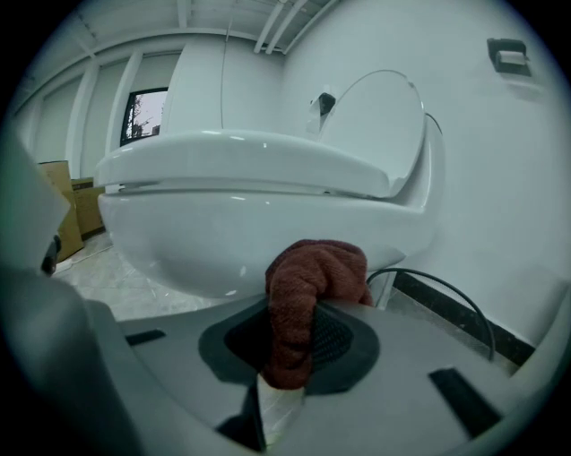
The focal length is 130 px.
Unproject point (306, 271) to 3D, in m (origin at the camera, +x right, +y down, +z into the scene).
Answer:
(0.014, 0.029, 0.087)

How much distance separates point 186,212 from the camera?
10.6cm

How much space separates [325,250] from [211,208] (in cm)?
10.0

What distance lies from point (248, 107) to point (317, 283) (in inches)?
86.87

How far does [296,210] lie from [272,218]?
0.071 feet

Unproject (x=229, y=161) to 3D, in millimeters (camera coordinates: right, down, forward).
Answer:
(-47, -55, 101)

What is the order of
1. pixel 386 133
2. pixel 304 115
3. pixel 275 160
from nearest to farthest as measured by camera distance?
pixel 275 160 < pixel 386 133 < pixel 304 115

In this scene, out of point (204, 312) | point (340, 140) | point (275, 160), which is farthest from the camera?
point (340, 140)

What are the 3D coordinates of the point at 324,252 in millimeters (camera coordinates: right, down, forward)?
(28, 18, 95)

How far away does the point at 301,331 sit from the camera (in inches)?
3.02

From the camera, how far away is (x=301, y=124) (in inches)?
44.08

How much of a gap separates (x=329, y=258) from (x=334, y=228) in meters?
0.044

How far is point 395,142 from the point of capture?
0.205 meters

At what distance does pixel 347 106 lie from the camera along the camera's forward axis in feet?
1.094

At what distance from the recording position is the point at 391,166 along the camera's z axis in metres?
0.216

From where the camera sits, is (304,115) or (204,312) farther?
(304,115)

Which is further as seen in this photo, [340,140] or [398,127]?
[340,140]

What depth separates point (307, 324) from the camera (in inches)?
3.07

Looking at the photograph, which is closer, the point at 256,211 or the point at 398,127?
the point at 256,211

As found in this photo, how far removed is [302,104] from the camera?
106.8 centimetres

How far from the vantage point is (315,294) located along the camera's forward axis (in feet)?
0.275

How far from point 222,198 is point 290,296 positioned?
94 mm

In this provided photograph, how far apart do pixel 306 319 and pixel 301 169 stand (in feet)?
0.382
